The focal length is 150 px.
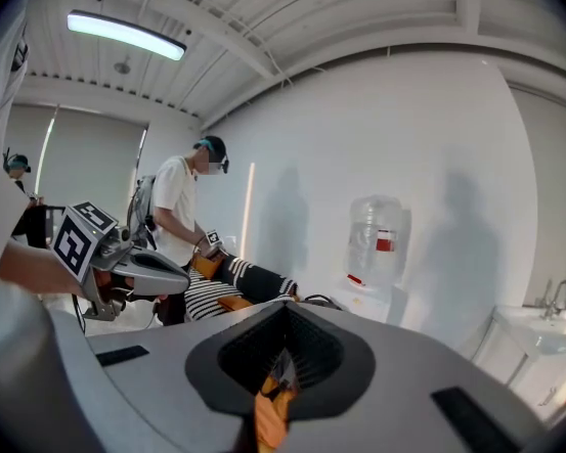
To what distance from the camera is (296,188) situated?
4.091ft

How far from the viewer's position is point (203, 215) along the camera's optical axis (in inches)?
87.79

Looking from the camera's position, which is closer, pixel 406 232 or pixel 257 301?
pixel 406 232

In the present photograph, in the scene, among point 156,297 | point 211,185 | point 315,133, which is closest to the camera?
point 156,297

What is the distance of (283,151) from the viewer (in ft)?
4.408

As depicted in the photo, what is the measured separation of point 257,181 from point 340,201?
88.1 centimetres

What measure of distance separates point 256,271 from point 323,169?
1082mm

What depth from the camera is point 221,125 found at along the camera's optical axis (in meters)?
2.113

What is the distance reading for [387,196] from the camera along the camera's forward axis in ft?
2.064

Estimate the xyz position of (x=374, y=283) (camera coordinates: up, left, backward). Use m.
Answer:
(-0.279, -0.440, -0.656)

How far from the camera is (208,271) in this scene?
5.237ft

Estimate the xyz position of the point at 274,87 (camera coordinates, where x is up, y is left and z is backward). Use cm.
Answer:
(165.1, 10.3, -145.4)

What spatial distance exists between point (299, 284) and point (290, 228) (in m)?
0.468

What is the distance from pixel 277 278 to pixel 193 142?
106.27 inches

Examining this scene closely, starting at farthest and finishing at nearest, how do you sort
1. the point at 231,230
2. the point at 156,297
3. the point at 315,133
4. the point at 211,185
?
the point at 211,185, the point at 231,230, the point at 315,133, the point at 156,297

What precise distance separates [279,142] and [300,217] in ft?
2.522

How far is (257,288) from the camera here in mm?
1319

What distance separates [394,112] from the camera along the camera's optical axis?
761mm

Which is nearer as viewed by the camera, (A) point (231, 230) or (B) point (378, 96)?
(B) point (378, 96)

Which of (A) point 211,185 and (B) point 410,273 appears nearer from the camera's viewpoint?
(B) point 410,273

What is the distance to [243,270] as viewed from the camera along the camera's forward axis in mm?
1506

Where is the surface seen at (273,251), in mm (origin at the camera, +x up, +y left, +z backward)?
(-222, 83, -1370)

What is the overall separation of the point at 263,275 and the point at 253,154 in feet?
4.175
